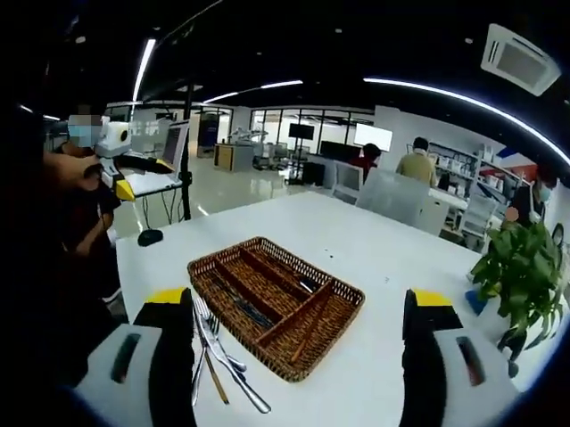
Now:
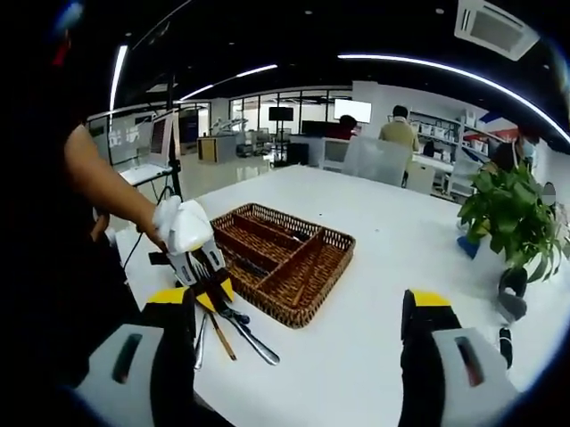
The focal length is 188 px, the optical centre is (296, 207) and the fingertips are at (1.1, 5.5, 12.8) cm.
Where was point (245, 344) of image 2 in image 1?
[239, 391]
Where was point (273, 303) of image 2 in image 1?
[272, 360]
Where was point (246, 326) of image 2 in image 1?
[241, 374]
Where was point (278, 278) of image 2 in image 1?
[280, 330]
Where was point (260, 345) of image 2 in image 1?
[253, 394]
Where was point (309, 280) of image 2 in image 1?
[311, 334]
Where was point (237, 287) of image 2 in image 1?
[237, 335]
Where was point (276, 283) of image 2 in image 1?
[277, 334]
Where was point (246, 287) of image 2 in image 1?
[246, 339]
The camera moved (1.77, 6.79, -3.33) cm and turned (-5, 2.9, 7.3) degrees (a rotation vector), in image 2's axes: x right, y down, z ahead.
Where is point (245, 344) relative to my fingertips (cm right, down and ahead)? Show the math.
Match in image 1: (239, 391)
Lens distortion: too large to triangulate
Depth by eye ≈ 22.3 cm
Right of the camera ≈ -7.8 cm
Down from the camera ≈ 20.9 cm
From the fingertips = (right, down, depth) - fingertips = (-7.8, 20.9, 22.3) - (1.1, 5.5, 12.8) = (-8.9, 15.4, 9.5) cm
Between the fingers? no
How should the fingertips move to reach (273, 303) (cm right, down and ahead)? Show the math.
Match in image 1: (272, 360)
Lens distortion: too large to triangulate
Depth by eye ≈ 26.8 cm
Right of the camera ≈ -3.7 cm
Down from the camera ≈ 15.2 cm
From the fingertips = (right, down, depth) - fingertips = (-3.7, 15.2, 26.8) - (1.1, 5.5, 12.8) = (-4.8, 9.7, 14.0) cm
Between the fingers? no
